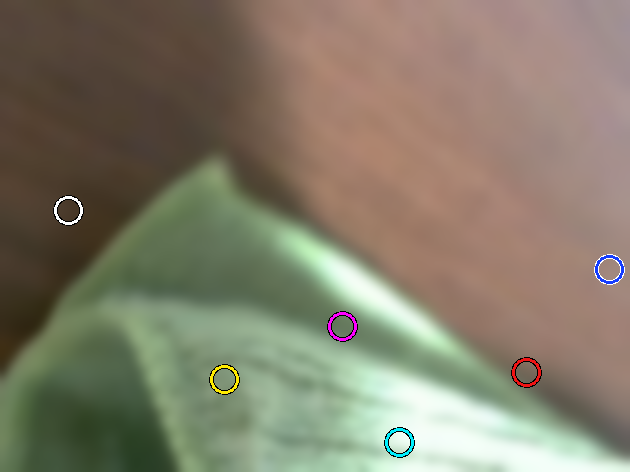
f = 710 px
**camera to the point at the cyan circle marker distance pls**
16.5 centimeters.

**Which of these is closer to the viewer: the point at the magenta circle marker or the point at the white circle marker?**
The point at the white circle marker.

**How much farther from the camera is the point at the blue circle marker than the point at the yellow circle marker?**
12.0 centimeters.

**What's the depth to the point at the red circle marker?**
21.8 centimeters.

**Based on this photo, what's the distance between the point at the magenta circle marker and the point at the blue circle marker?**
13.1 centimeters.

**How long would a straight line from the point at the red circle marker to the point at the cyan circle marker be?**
6.8 centimeters.

